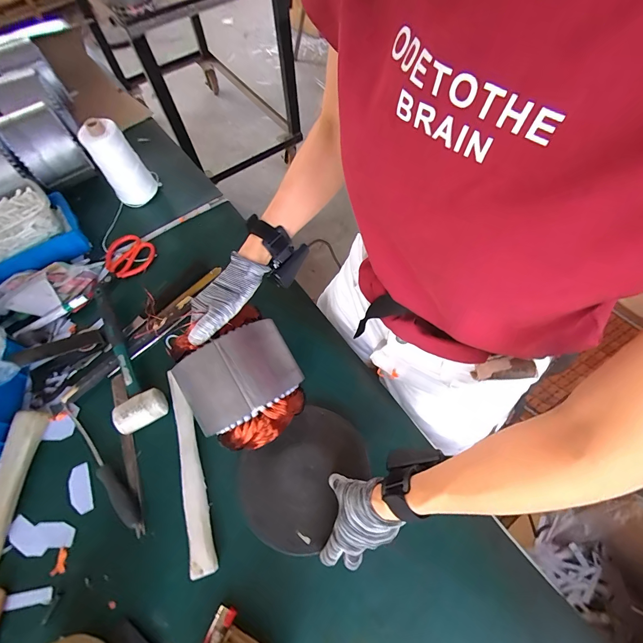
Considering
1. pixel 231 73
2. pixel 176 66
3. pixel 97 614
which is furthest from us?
pixel 231 73

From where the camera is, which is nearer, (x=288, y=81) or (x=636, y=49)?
(x=636, y=49)

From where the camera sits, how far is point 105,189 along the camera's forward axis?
757mm

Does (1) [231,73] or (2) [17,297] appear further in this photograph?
(1) [231,73]

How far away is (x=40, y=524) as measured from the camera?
0.47 m

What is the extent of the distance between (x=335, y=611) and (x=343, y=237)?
1274mm

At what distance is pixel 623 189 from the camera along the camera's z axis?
5.26 inches

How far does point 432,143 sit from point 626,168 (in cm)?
9.1

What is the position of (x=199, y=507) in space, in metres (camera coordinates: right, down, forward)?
(-0.175, 0.267, 0.465)

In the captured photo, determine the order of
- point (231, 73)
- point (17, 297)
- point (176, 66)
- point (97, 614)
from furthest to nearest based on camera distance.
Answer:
point (231, 73), point (176, 66), point (17, 297), point (97, 614)

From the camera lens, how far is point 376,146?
0.723ft

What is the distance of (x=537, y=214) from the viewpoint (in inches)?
6.46

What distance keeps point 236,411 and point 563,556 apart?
0.93 metres

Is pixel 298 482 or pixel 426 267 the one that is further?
pixel 298 482

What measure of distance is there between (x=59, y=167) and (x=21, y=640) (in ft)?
2.62

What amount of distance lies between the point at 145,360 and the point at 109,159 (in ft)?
1.32

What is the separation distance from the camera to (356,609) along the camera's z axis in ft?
1.40

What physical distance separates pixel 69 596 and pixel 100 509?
0.328ft

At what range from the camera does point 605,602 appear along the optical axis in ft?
2.67

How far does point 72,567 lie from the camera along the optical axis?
0.45 metres

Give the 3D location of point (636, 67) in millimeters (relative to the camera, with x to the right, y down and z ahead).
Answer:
(115, -93, 118)

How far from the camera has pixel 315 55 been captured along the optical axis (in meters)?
2.20

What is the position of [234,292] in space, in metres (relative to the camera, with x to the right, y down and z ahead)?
(-0.110, -0.036, 0.409)
